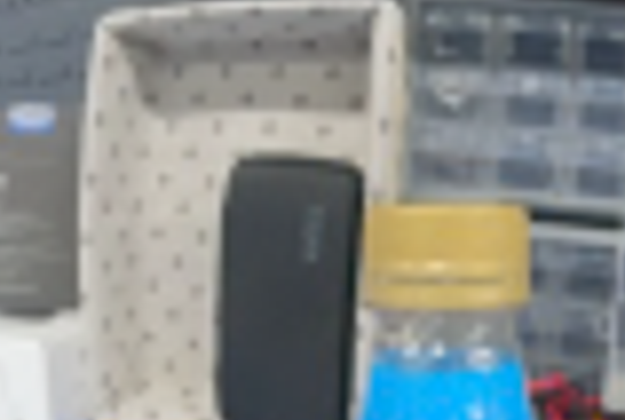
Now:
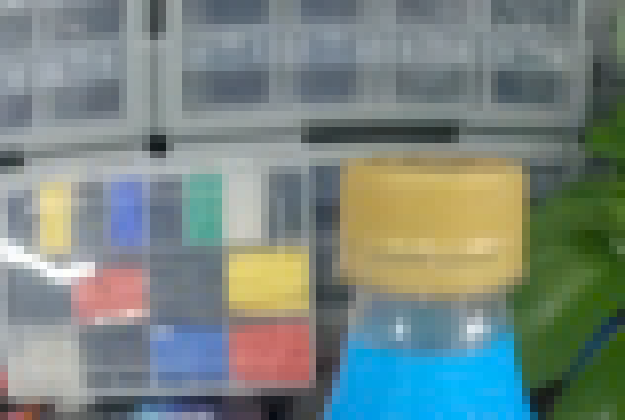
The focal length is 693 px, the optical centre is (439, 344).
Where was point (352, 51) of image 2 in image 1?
out of view
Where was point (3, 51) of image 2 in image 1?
[614, 134]
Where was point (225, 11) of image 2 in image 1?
out of view
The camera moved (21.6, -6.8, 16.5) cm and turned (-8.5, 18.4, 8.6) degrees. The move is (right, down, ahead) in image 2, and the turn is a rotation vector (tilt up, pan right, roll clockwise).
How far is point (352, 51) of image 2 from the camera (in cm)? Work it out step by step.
Match in image 1: out of view, so can't triangulate
Estimated depth ~ 39.9 cm
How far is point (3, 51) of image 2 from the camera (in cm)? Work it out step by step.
Match in image 1: (614, 134)
Lens distortion: too large to triangulate
Estimated depth ~ 34.4 cm
